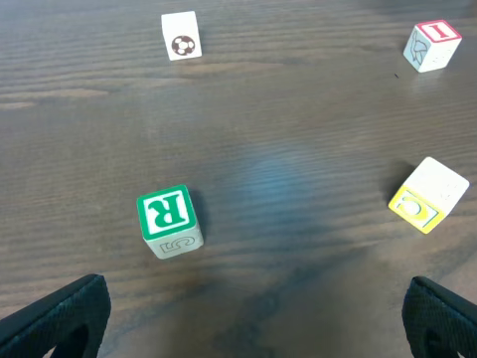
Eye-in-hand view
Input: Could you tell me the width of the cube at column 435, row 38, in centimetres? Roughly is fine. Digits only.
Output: 4
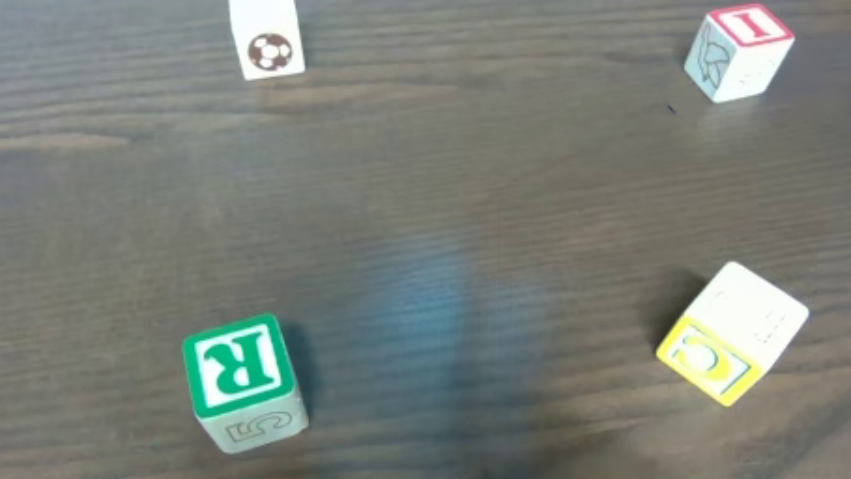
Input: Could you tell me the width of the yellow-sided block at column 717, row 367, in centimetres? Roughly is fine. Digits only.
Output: 3
